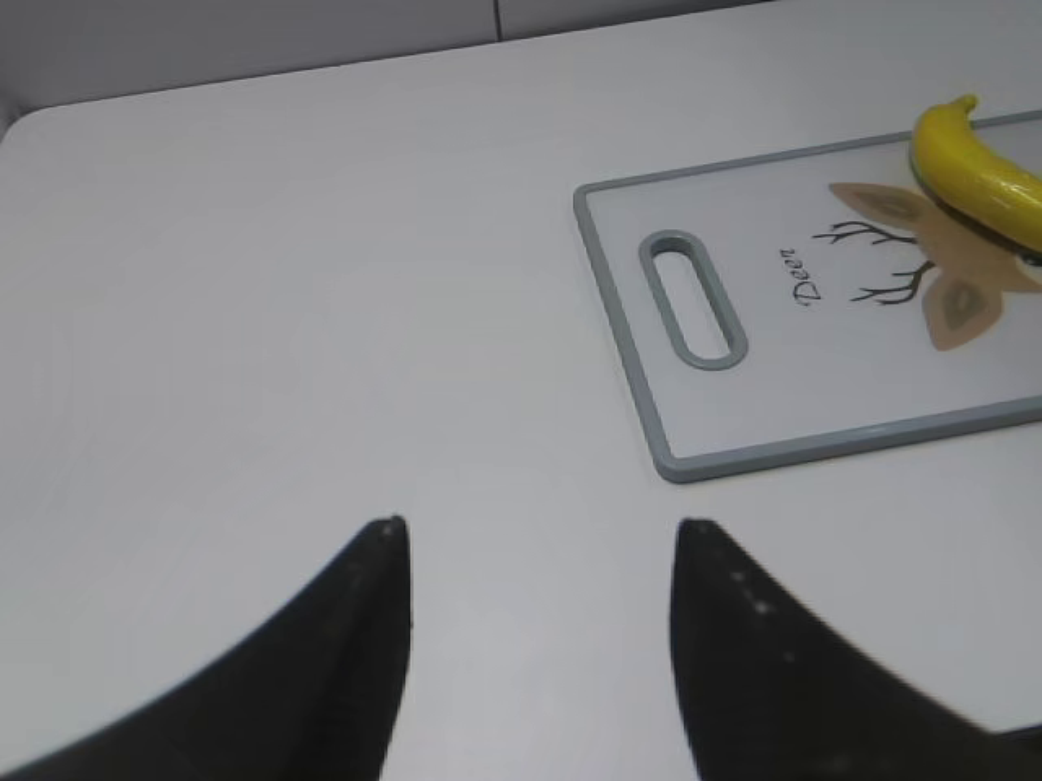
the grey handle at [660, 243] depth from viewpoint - 487 millimeters
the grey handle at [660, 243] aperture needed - 39 millimeters
